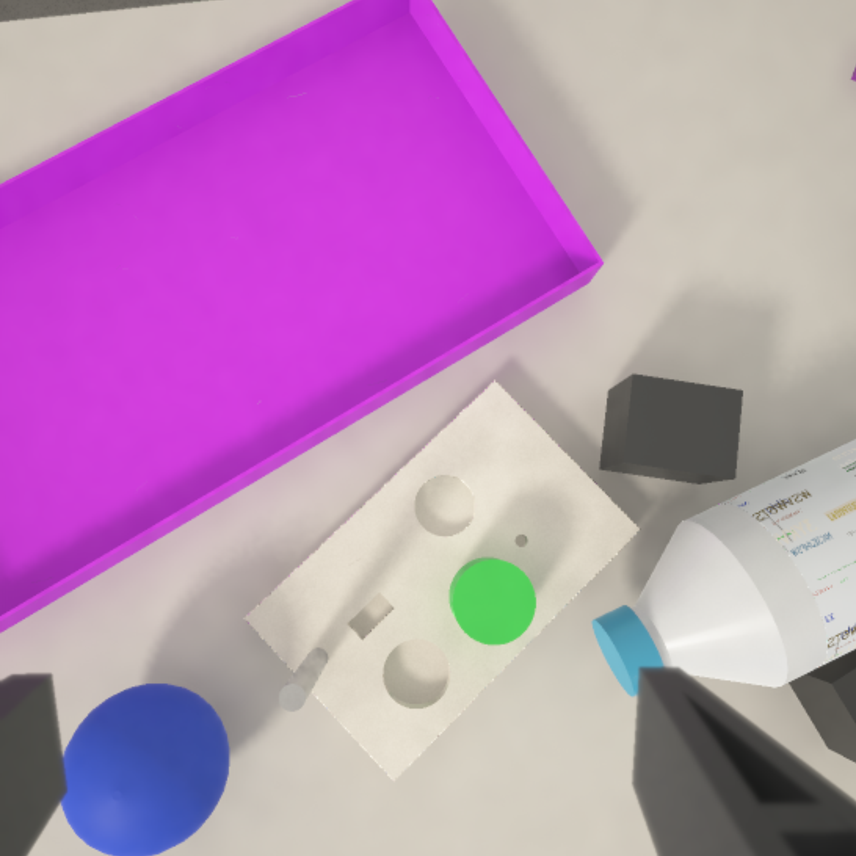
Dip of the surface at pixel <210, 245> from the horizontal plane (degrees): 0
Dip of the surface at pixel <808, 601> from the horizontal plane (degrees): 5
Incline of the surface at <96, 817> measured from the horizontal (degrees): 21
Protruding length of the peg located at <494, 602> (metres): 0.02
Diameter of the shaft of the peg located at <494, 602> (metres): 0.03
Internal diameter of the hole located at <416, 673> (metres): 0.03
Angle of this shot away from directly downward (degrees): 8
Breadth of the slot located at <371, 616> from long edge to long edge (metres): 0.01
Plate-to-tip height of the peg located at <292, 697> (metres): 0.07
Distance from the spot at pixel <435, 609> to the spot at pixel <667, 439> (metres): 0.11
